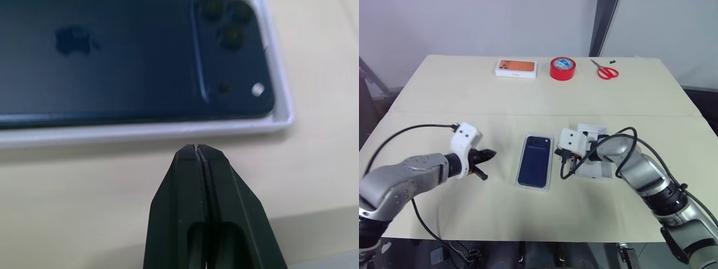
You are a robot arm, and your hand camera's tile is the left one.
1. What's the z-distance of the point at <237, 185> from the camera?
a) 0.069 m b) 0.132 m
a
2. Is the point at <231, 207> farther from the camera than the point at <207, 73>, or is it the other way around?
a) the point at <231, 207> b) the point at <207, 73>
b
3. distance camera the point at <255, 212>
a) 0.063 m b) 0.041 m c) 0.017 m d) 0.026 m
a
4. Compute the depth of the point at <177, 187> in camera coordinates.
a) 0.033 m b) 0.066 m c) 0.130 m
b
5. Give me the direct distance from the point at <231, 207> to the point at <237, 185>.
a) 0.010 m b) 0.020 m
a
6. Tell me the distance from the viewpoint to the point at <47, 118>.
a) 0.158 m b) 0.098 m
b
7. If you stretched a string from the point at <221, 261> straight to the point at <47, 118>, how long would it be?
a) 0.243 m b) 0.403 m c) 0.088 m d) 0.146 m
c
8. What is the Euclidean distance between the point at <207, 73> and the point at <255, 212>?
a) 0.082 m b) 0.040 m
a
